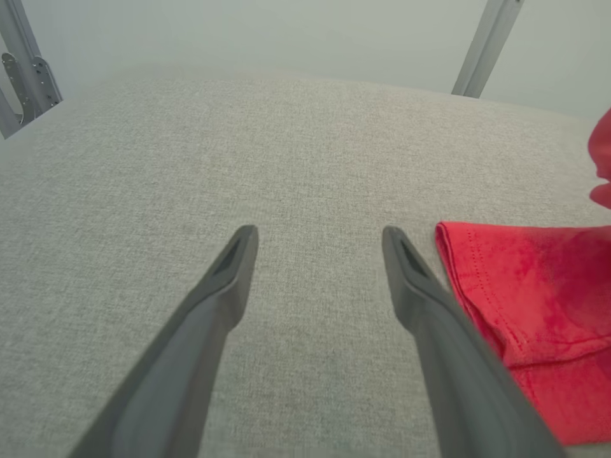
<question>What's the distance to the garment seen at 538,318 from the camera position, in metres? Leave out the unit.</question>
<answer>0.16</answer>
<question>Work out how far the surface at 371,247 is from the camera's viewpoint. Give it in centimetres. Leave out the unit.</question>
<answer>20</answer>
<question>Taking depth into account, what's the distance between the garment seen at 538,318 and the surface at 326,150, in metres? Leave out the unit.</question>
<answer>0.19</answer>
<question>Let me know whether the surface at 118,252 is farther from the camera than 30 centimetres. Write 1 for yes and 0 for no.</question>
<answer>0</answer>
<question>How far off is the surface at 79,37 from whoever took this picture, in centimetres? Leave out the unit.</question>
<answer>66</answer>
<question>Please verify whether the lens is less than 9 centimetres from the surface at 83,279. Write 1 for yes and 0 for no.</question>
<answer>0</answer>
